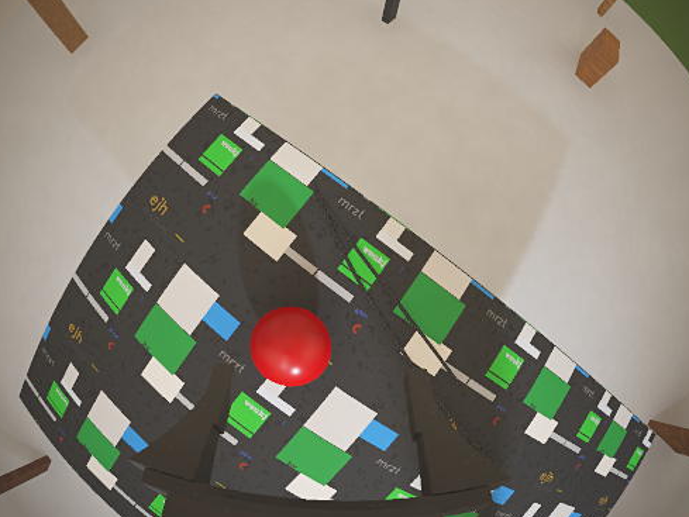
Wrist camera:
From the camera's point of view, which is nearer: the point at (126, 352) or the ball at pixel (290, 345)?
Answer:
The ball at pixel (290, 345).
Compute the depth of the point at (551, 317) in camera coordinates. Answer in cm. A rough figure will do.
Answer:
109 cm.
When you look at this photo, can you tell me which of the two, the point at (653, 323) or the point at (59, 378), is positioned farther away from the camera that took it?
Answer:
The point at (653, 323).
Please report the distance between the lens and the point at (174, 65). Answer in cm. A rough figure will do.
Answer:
114 cm.
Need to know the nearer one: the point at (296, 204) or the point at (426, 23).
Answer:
The point at (296, 204).
